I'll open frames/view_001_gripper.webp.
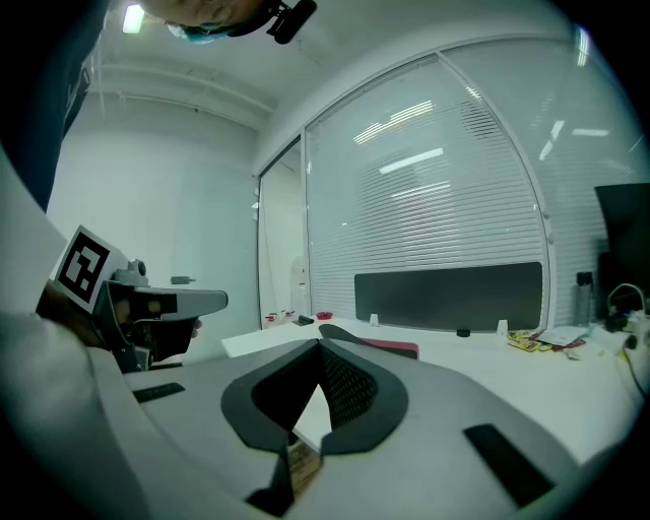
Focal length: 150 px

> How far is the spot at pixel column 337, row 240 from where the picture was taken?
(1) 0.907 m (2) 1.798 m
(1)
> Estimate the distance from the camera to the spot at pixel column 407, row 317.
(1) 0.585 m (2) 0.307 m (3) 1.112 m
(1)
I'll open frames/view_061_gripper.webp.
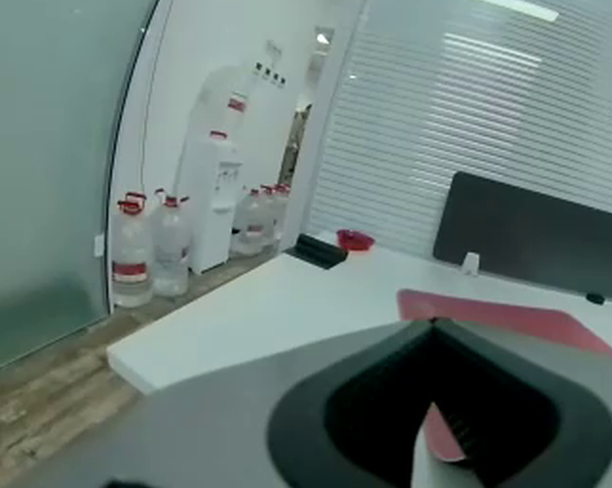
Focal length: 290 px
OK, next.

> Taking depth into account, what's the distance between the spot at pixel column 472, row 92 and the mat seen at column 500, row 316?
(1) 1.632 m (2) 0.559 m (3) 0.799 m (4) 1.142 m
(2)
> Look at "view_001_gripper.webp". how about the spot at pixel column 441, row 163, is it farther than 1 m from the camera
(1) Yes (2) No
(2)
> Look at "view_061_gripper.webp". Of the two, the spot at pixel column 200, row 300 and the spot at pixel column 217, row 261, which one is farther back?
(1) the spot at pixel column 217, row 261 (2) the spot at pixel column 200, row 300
(1)
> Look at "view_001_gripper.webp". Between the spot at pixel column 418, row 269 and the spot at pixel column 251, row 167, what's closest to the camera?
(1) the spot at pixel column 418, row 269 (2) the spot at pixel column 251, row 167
(1)
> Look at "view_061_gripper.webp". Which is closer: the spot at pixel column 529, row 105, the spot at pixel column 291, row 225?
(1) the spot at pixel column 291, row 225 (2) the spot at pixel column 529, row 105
(2)
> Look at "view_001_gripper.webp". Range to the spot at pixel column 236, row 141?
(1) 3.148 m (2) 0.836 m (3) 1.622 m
(3)
